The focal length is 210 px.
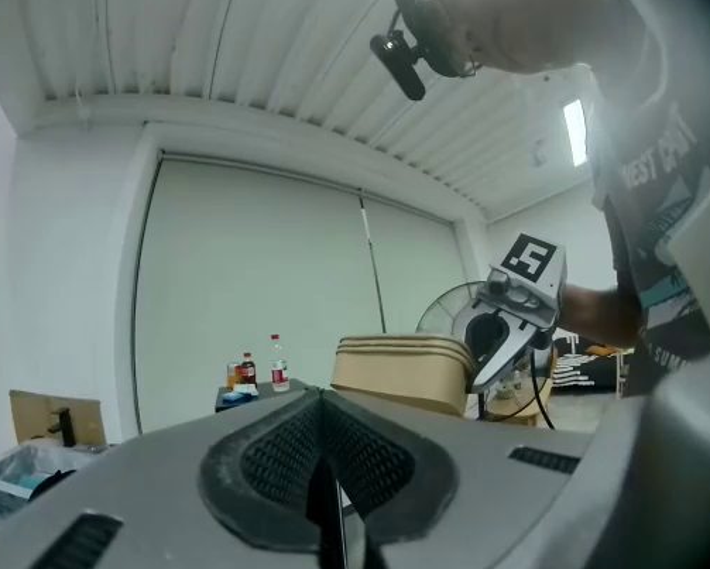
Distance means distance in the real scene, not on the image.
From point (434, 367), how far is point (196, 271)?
130.6 centimetres

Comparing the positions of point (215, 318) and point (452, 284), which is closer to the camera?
point (215, 318)

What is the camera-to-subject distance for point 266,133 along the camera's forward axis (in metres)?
1.24

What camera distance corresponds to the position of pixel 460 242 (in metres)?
2.81

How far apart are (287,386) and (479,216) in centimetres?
354.5

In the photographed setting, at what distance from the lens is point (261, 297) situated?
1215 millimetres

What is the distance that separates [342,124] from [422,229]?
1394 mm

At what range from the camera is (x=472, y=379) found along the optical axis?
0.21 metres

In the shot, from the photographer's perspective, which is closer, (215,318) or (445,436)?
(445,436)

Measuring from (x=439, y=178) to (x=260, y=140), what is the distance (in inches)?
81.92

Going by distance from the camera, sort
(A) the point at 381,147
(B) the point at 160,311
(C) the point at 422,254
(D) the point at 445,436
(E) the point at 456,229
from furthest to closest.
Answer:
(E) the point at 456,229, (C) the point at 422,254, (A) the point at 381,147, (B) the point at 160,311, (D) the point at 445,436

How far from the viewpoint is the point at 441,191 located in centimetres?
248.7

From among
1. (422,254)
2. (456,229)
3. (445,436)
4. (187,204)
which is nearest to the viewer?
(445,436)

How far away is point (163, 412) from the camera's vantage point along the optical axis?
74.6cm

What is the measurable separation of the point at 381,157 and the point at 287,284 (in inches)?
60.79

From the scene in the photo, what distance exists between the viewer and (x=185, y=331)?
92.7cm

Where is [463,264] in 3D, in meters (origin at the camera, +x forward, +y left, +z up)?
(2.743, -1.455, 0.262)

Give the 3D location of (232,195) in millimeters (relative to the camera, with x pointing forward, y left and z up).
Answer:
(1259, 836, 628)

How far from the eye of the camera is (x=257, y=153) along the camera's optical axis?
1332mm

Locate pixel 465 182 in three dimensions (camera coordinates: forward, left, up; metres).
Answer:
(2.525, -1.457, 1.307)

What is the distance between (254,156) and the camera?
4.415 ft

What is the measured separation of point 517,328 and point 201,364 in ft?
4.26

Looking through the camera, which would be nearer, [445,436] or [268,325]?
[445,436]
